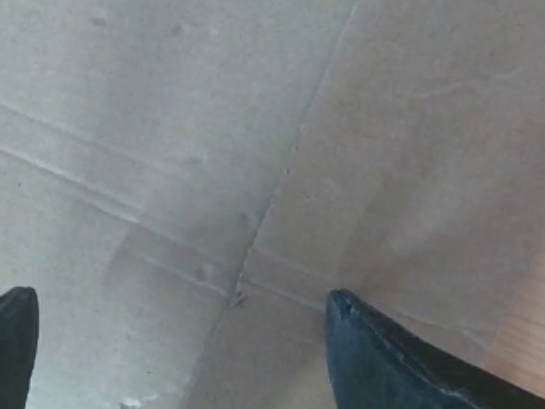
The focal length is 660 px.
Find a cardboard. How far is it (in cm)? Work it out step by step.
Pixel: (505, 12)
Opposite edges: (286, 180), (514, 288)
Size in pixels = sqrt((514 - 286)**2 + (288 - 180)**2) = 252 px
Physical size ~ 5.7 cm
Depth = focal length * physical size / size in pixels = 660 * 5.7 / 252 = 14.9 cm
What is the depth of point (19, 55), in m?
0.188
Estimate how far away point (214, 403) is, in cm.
17.4
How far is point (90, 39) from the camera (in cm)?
17.9
